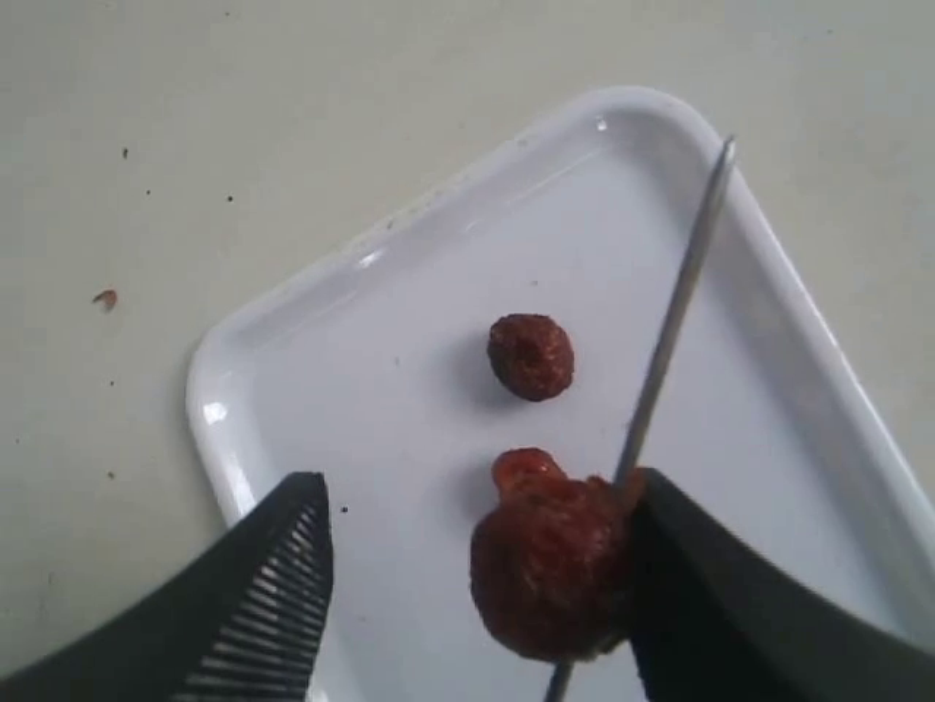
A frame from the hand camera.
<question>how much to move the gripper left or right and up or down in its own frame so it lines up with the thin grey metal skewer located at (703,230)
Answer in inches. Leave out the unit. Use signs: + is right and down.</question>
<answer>(2.6, -1.1)</answer>
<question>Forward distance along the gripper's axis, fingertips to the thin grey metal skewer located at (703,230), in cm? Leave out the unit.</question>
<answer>9.5</answer>
